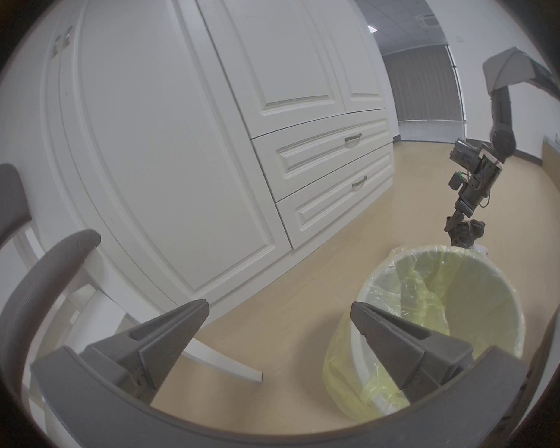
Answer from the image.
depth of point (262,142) Point (262,142) is at a depth of 0.374m.
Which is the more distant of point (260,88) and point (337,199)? Of point (260,88) and point (337,199), the one with the larger depth is point (337,199).
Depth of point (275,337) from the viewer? In this image, the depth of point (275,337) is roughly 0.365m.
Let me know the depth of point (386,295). Measured from the camera, point (386,295) is 0.175m away.
